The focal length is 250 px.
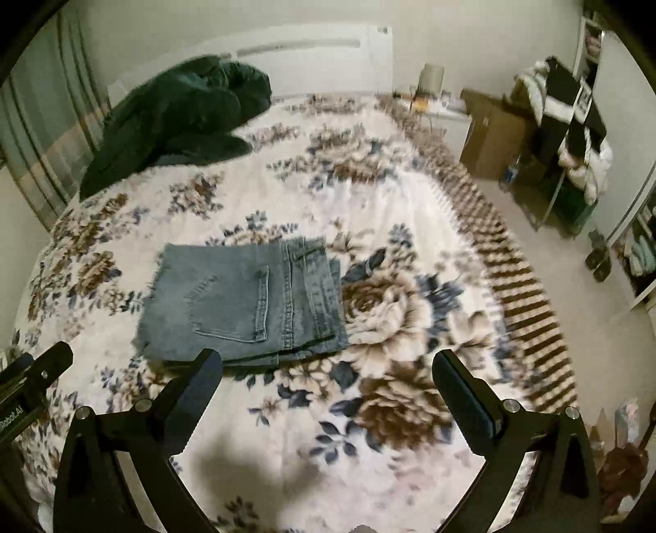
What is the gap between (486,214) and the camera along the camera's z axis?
558 millimetres

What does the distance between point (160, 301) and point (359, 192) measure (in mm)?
505

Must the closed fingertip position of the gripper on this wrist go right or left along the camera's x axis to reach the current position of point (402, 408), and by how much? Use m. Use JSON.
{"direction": "right", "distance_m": 0.116}

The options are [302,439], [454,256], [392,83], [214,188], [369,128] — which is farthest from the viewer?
[392,83]

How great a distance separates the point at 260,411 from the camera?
0.333 metres

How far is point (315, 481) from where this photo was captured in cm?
27.3

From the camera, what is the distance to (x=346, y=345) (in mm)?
377

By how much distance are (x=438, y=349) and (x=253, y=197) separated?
551mm

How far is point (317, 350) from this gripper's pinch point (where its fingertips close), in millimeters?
253

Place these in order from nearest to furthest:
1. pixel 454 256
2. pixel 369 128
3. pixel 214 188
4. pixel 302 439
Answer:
pixel 302 439 → pixel 454 256 → pixel 214 188 → pixel 369 128

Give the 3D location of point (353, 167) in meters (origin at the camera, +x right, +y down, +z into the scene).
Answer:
(0.081, -0.316, 0.671)

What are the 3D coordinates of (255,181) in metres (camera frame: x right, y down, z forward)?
(-0.199, -0.271, 0.652)

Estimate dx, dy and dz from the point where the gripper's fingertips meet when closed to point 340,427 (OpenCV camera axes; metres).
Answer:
(0.021, 0.184, 0.190)

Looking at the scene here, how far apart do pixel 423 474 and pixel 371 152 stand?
831 mm

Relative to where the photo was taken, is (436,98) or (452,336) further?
(436,98)

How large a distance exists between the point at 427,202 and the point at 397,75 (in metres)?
1.198

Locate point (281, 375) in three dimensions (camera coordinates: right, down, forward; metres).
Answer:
(-0.068, 0.153, 0.366)

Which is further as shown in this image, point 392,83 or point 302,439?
point 392,83

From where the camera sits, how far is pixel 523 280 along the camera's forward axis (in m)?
0.443

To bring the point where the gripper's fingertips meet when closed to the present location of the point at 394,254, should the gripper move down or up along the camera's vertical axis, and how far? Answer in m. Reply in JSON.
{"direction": "up", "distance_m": 0.082}

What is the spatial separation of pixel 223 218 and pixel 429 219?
1.635 ft

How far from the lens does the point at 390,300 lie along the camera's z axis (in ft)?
1.419

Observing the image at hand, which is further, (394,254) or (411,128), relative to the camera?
(411,128)

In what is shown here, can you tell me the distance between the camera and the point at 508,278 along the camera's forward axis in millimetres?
446

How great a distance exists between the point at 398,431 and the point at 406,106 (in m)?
1.420

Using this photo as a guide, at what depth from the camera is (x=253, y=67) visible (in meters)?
0.893

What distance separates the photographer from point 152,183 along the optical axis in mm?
693
